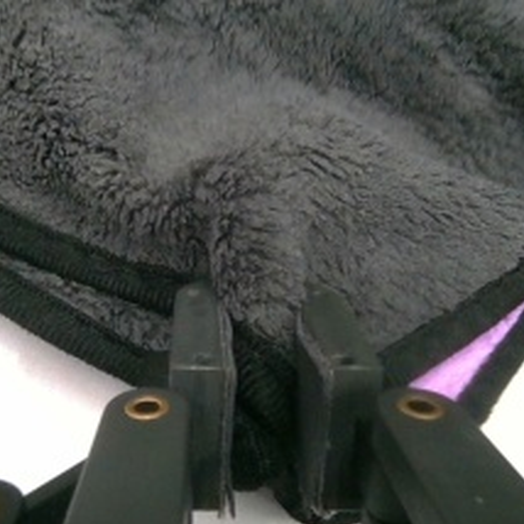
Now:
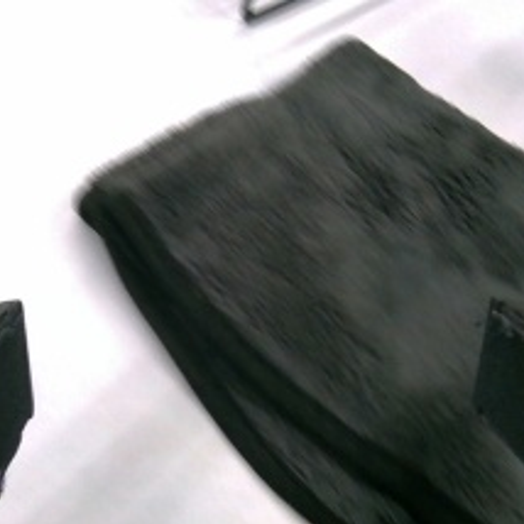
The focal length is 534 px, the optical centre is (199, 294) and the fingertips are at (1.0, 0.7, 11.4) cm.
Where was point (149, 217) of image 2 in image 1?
out of view
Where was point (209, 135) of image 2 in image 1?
out of view
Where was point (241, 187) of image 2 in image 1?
out of view
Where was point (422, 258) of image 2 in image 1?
[197, 63]
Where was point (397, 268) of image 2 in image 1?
[159, 78]
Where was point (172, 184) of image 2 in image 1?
out of view
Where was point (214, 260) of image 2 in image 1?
out of view
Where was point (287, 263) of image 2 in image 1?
[8, 83]
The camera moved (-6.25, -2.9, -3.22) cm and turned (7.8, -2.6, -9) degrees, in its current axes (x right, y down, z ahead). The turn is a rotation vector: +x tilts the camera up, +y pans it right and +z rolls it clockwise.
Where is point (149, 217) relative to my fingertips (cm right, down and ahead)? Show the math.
Match in image 1: out of view, so can't triangulate
Depth: about 17.1 cm
Right of the camera = (x - centre x) * depth / focal length = (149 - 199) * 17.1 / 534 = -1.6 cm
Down from the camera = (y - centre y) * depth / focal length = (217 - 294) * 17.1 / 534 = -2.5 cm
Offset = (right, down, depth) - fingertips = (-1.6, -2.5, 17.1) - (1.0, 0.7, 11.4) = (-2.6, -3.2, 5.7) cm
If I closed now, would that point be between the fingertips? no
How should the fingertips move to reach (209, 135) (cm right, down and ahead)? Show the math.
Match in image 1: out of view, so can't triangulate
Depth: about 19.9 cm
Right of the camera = (x - centre x) * depth / focal length = (209 - 199) * 19.9 / 534 = 0.4 cm
Down from the camera = (y - centre y) * depth / focal length = (135 - 294) * 19.9 / 534 = -5.9 cm
Offset = (right, down, depth) - fingertips = (0.4, -5.9, 19.9) - (1.0, 0.7, 11.4) = (-0.6, -6.6, 8.5) cm
If I closed now, would that point be between the fingertips? no
